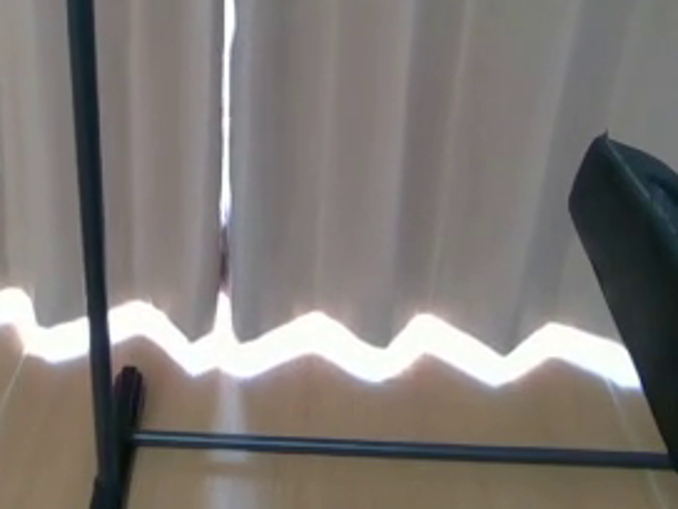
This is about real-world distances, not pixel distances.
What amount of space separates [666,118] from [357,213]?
38.3cm

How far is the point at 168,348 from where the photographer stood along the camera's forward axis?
45.70 inches

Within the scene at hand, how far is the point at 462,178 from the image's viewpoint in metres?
1.066

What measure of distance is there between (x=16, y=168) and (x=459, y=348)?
663mm

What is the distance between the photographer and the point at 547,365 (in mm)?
1206

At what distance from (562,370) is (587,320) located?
78mm

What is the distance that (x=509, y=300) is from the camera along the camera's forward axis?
3.762 ft

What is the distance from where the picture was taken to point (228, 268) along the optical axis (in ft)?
3.685

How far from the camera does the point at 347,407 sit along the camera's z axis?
1114 millimetres

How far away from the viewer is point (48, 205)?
103.0 centimetres

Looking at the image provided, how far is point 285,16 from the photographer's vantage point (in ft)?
3.053

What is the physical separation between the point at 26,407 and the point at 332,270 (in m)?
0.450

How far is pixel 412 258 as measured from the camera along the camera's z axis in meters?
1.122

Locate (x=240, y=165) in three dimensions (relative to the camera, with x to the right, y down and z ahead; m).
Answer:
(-0.127, -0.113, 1.023)

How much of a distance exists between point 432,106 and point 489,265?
24.6cm

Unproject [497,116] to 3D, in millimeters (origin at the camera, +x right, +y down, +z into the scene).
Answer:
(187, -169, 1012)

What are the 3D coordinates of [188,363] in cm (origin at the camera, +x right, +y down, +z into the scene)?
(-21.6, 15.4, 115.0)

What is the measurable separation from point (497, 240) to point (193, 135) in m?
0.420
